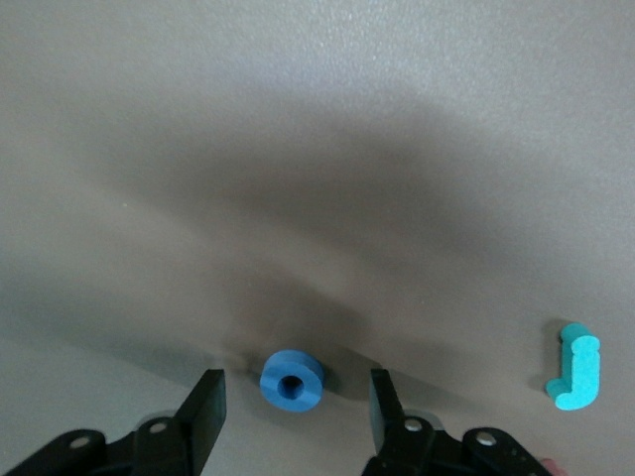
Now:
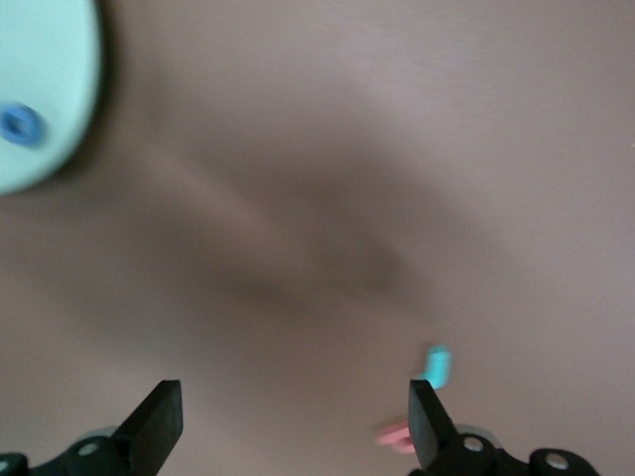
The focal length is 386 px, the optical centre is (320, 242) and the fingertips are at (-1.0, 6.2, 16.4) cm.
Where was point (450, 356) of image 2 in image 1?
[597, 343]
